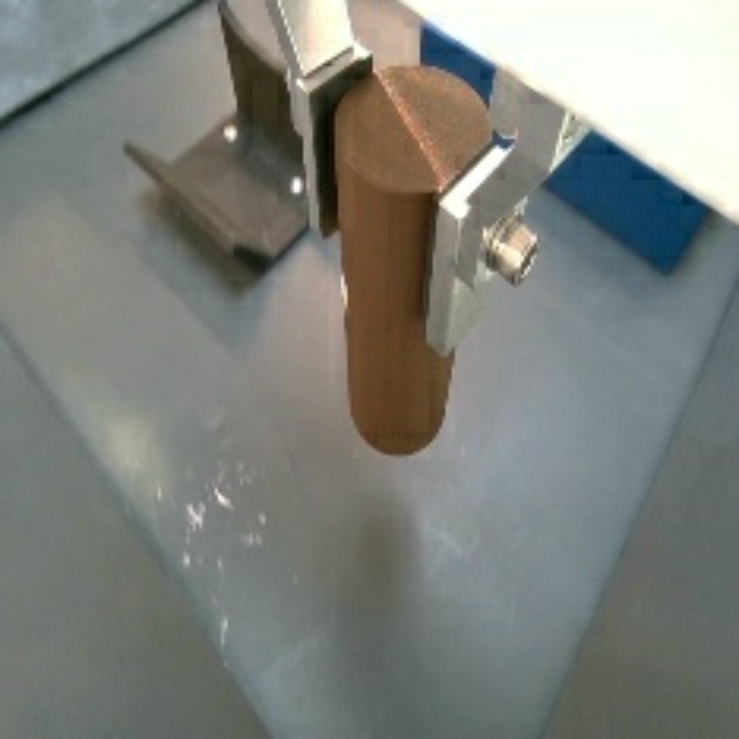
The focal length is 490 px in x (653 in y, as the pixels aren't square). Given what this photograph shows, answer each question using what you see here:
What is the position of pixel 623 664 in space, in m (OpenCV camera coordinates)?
(0.109, 0.095, 0.211)

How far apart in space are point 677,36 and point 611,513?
9.31 inches

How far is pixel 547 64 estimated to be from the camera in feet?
0.242

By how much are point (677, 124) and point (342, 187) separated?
0.077 metres

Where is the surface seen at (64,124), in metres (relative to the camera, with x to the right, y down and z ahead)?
(-0.264, -0.159, 0.419)

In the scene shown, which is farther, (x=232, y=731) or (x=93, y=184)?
(x=93, y=184)

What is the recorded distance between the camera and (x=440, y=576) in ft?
0.819

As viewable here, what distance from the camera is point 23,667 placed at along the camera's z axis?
181mm

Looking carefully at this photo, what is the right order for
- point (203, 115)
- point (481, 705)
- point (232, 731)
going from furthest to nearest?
1. point (203, 115)
2. point (481, 705)
3. point (232, 731)

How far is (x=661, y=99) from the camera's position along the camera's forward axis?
0.065 metres

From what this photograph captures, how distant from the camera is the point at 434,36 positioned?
0.383 m

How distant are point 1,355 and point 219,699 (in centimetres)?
20.9

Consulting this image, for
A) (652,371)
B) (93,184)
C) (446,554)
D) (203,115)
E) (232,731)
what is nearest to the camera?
(232,731)

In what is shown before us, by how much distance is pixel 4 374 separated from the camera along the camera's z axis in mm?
282

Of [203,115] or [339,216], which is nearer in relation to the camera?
[339,216]

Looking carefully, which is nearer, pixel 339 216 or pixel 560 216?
pixel 339 216

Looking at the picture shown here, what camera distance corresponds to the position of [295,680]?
0.231 metres

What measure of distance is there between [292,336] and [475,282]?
21.5cm

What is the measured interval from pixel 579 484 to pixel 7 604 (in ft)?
0.882

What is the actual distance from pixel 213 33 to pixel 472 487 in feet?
1.373

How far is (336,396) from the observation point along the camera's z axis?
296 mm

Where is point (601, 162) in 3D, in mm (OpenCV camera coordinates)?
(156, -105, 328)

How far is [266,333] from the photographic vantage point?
31.7 centimetres
